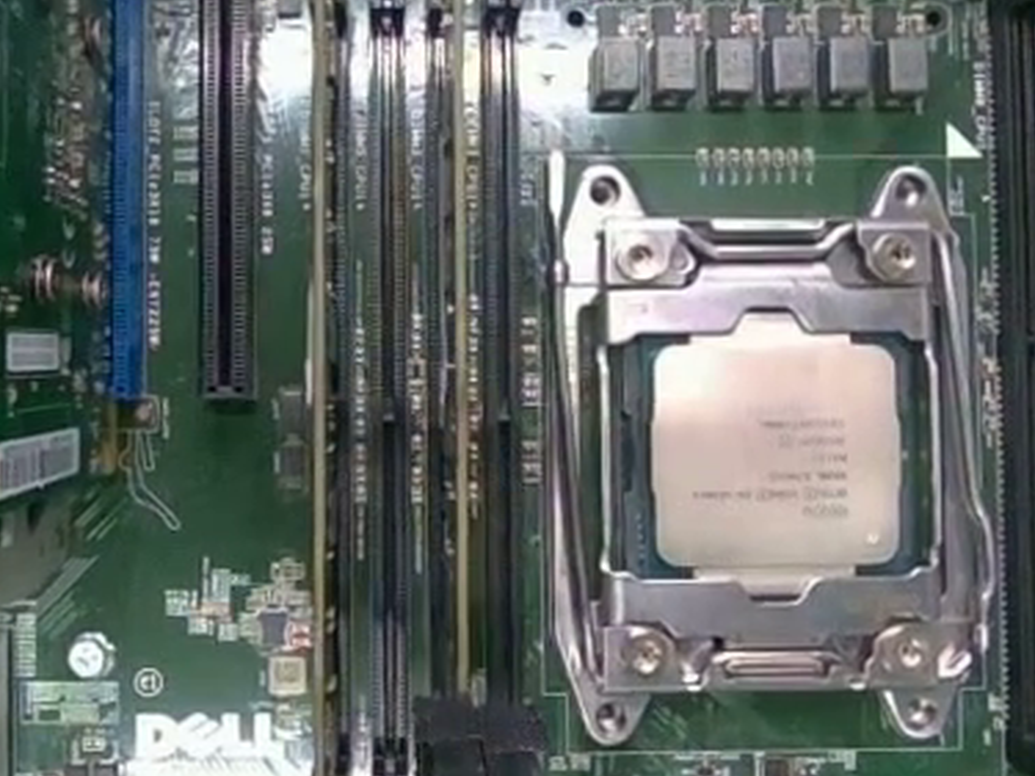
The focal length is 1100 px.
(1) Judging by the image, how wide do you think the processor socket at (771,454) is, in cm? Digits only.
Solution: 4.3
(2) So how far away from us is the processor socket at (771,454) in this picture, in cm? Digits only.
Solution: 19.0
